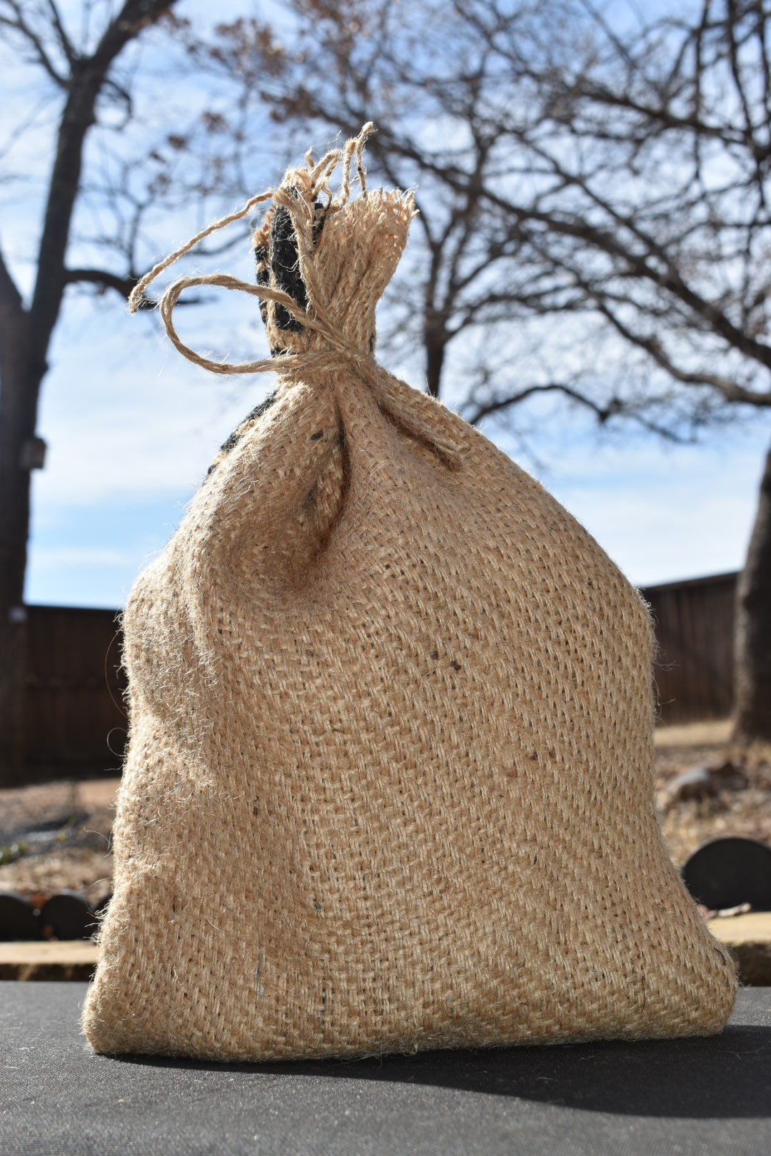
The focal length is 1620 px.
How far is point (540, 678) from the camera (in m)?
0.474
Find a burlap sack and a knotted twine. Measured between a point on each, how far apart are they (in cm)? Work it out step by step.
Burlap sack: at (382, 728), depth ~ 46.1 cm
Knotted twine: at (312, 312), depth ~ 51.4 cm
Gap across the image ~ 12.9 cm
Depth gap = 51.4 - 46.1 = 5.3 cm
Distance = sqrt(gap across the image**2 + depth gap**2) = sqrt(12.9**2 + 5.3**2) = 13.9 cm
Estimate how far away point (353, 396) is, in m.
0.506
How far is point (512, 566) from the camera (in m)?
0.480
